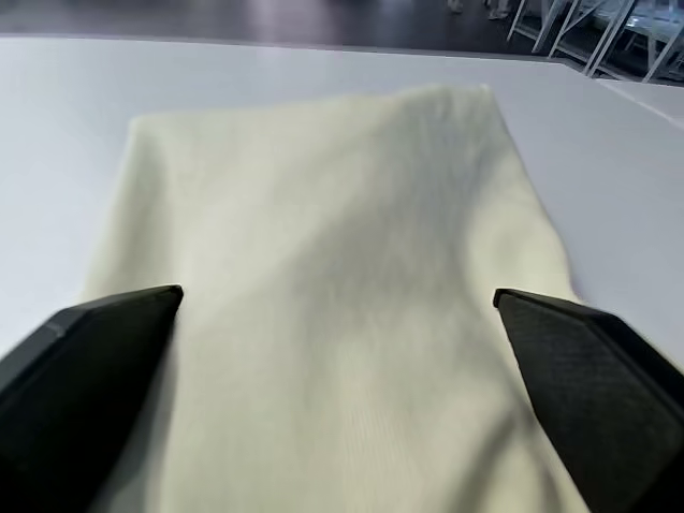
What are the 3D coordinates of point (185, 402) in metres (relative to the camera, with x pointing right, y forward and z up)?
(-0.037, 0.075, -0.035)

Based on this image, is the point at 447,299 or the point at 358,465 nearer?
the point at 358,465

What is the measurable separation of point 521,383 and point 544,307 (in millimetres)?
21

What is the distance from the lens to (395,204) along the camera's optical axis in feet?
0.382

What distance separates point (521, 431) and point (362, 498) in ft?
0.129

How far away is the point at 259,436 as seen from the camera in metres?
0.069

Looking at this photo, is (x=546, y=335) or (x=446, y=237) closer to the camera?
(x=546, y=335)

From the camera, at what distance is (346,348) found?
3.22 inches

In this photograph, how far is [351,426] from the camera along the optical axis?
0.231ft

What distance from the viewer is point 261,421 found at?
71mm

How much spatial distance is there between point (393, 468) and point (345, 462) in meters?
0.010

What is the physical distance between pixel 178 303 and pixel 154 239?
1.40 inches

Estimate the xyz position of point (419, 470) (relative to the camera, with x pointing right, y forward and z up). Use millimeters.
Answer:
(16, 65, -44)

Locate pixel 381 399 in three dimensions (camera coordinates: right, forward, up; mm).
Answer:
(9, 74, -33)

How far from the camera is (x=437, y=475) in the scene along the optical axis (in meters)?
0.064

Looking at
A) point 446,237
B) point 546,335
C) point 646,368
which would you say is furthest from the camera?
point 446,237

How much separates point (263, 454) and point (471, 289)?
7.5 cm

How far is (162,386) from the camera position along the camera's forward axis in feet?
0.257

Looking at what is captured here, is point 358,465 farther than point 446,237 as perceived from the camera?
No

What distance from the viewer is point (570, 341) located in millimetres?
66

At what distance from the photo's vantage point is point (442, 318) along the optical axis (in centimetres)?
9.1

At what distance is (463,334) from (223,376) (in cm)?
6.3

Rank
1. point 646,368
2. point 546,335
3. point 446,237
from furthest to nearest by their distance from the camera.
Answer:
point 446,237, point 546,335, point 646,368
